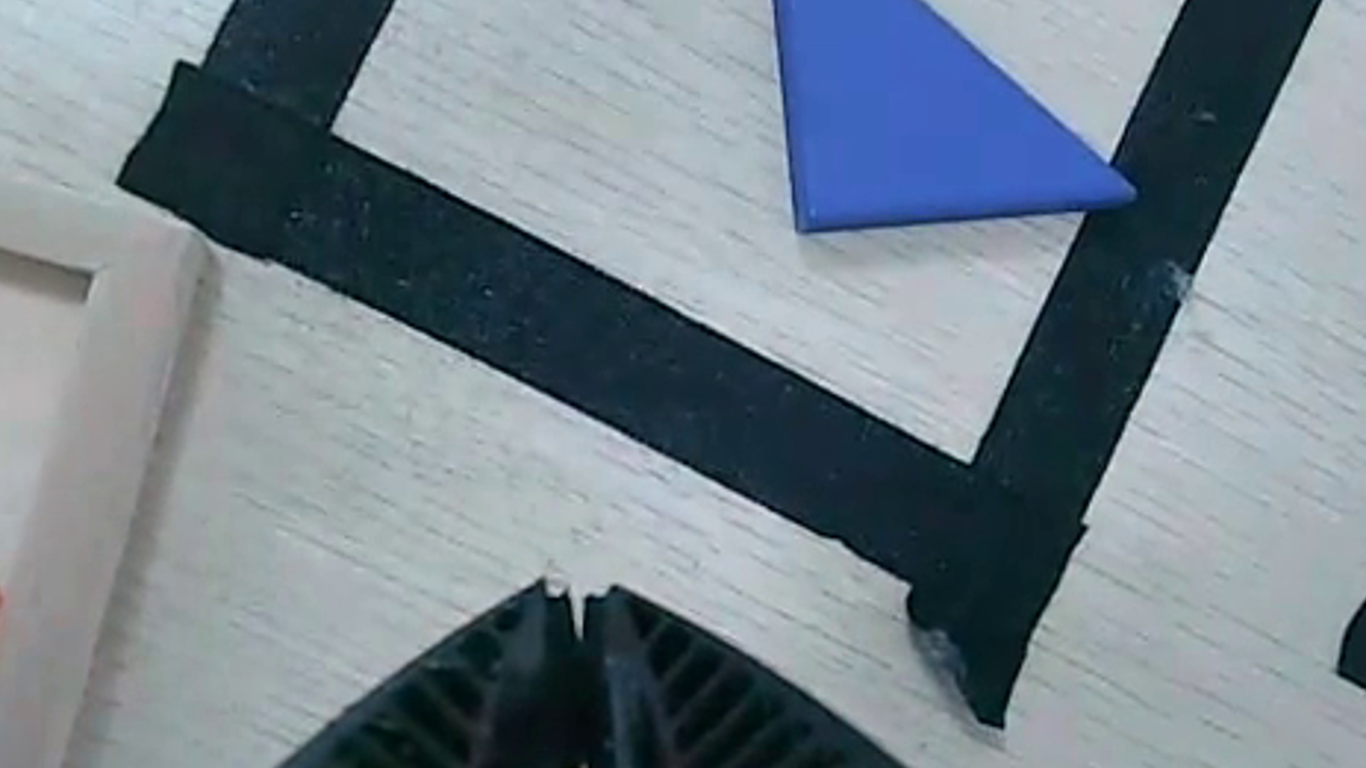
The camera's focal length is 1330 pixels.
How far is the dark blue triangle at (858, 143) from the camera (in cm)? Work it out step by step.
Real size ≈ 3.4 cm
Endpoints: (795, 216), (958, 30)
Apparent size = √((958 − 795)² + (216 − 30)²) = 247 px
Depth = focal length × real size ÷ apparent size = 1330 × 3.4 ÷ 247 = 18.3 cm
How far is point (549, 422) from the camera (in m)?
0.184
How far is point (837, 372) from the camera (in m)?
0.188
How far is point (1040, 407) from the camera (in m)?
0.191
